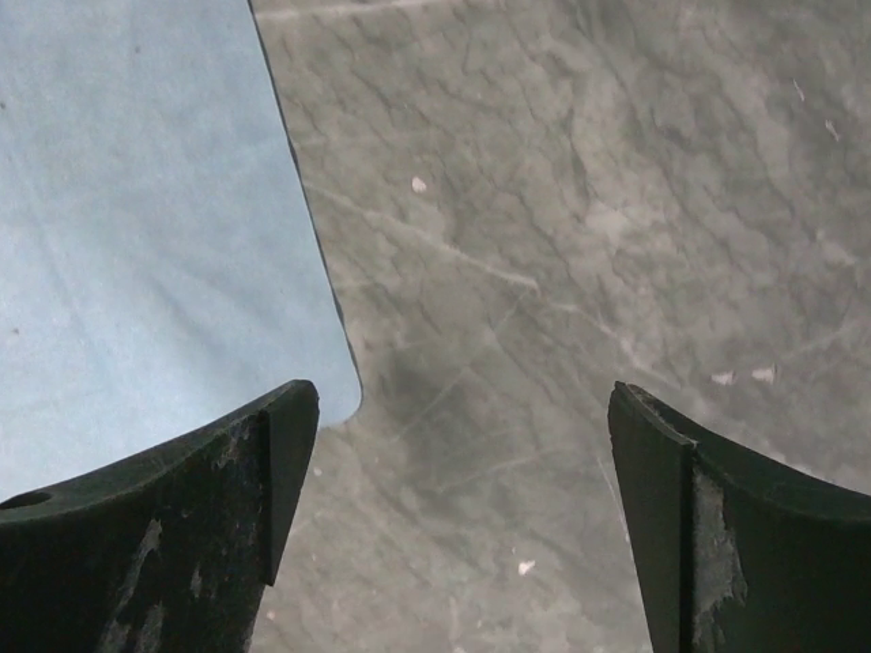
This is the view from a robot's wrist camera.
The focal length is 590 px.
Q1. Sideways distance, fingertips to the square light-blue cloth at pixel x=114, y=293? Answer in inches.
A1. 4.0 inches to the left

